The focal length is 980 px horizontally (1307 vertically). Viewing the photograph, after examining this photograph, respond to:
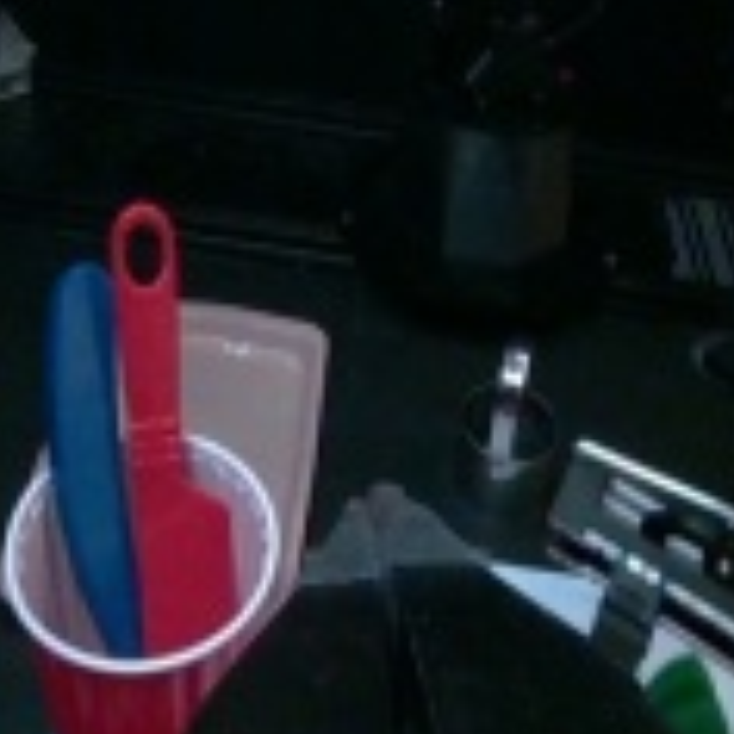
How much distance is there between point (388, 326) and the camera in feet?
2.24

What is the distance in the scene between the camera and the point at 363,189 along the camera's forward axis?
78.6cm

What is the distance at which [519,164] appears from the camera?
0.67 metres

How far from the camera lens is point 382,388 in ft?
2.10

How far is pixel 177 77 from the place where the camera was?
91.8cm

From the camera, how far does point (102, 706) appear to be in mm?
328

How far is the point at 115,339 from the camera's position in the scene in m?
0.38

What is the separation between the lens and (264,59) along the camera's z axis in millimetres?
904

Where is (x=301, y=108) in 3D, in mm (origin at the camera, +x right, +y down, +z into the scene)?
(-60, -178, 899)

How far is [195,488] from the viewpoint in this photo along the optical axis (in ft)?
1.31

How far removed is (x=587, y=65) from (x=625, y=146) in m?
0.07

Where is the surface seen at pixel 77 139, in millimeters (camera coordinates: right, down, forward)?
(-247, -146, 834)

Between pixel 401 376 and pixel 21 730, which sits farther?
pixel 401 376

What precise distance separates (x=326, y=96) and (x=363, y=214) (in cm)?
19.1

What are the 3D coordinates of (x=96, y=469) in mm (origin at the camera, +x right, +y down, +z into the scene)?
(-102, 29, 367)

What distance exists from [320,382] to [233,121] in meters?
0.33

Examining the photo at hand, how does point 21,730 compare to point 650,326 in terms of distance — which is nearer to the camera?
point 21,730

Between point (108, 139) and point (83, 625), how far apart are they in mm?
508

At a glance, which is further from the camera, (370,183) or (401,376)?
(370,183)

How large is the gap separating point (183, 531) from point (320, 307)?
31.1cm

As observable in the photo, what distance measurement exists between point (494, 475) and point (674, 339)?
22.1cm

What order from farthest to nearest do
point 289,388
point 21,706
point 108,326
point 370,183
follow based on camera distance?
point 370,183 > point 289,388 > point 21,706 > point 108,326

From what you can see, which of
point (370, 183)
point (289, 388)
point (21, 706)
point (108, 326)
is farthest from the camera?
point (370, 183)
